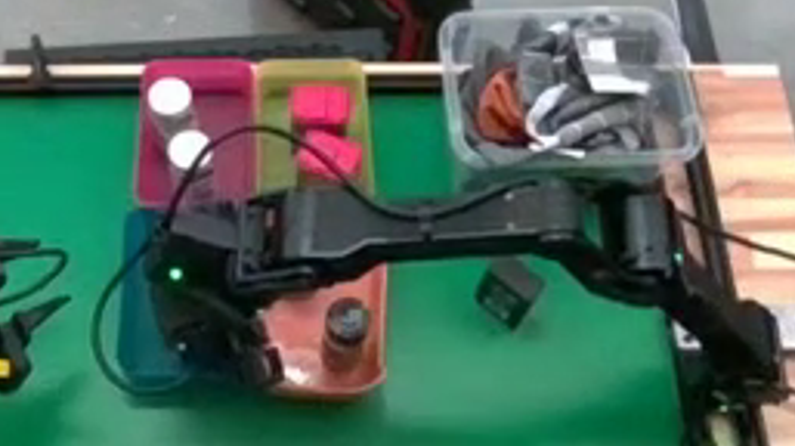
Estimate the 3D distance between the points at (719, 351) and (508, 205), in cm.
32.0
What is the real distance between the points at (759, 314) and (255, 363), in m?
0.469
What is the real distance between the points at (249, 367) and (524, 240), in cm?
28.8
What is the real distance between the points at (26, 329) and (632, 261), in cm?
50.7
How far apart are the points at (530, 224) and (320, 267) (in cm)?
15.8
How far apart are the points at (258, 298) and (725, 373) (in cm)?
44.2
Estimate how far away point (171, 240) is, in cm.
77.0
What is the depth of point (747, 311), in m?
0.894
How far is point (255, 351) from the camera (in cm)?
89.2
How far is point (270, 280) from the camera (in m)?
0.761
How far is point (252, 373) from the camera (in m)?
0.885
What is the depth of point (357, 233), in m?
0.738
